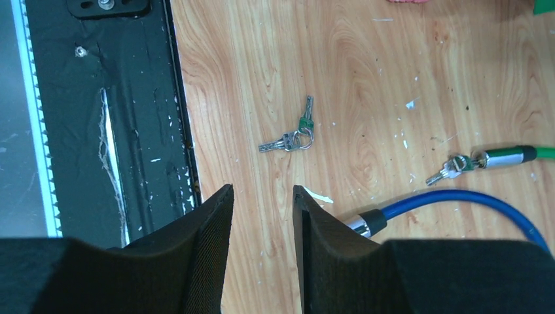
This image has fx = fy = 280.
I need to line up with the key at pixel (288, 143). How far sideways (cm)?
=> Right: 1.8 cm
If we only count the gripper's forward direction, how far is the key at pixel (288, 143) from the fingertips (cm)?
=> About 10.4 cm
